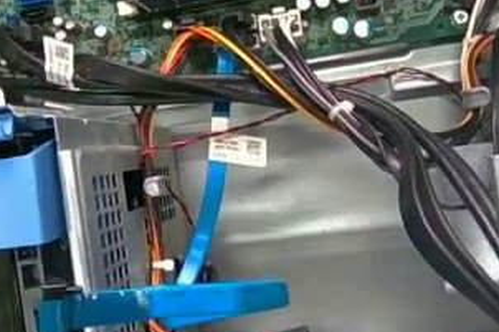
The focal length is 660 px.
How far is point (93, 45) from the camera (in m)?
0.333
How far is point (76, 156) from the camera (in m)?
0.208
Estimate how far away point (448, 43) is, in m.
0.304
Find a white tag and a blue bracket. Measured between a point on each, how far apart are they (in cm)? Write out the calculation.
White tag: pixel (238, 149), depth: about 27.7 cm
Blue bracket: pixel (245, 298), depth: about 16.7 cm
Offset in the image plane: about 3.7 cm
Depth offset = 27.7 - 16.7 = 11.0 cm
Distance = sqrt(offset in the image plane^2 + depth offset^2) = sqrt(3.7^2 + 11.0^2) = 11.6 cm
